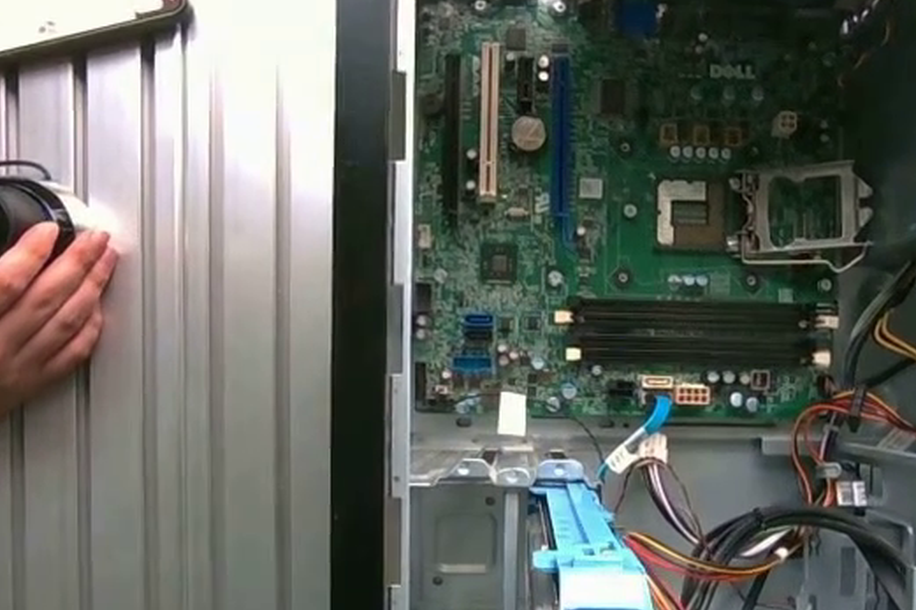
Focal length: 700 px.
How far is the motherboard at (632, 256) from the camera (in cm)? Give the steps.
Real size ≈ 22.3 cm
Edges: (627, 413), (641, 26)
Apparent size = sqrt((641 - 627)^2 + (413 - 26)^2) = 387 px
Depth = focal length * real size / apparent size = 700 * 22.3 / 387 = 40.3 cm
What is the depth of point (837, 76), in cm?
39.8
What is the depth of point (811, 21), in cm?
39.5
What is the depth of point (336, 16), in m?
0.24
